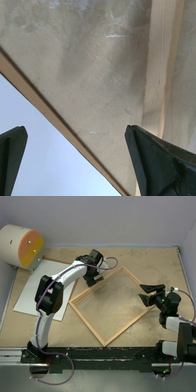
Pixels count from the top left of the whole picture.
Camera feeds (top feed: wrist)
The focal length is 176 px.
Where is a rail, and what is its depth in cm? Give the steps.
Position in the image: (158, 61)
Edge pixels: (147, 65), (173, 69)
Span in the image = √((173 − 147)² + (69 − 65)²) = 26 px
Real span ≈ 2.1 cm
Distance from the camera = focal length × real span / span in the image = 176 × 2.1 / 26 = 14.2 cm
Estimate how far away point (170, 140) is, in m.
0.177
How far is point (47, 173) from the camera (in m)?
0.291
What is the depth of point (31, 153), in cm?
27.4
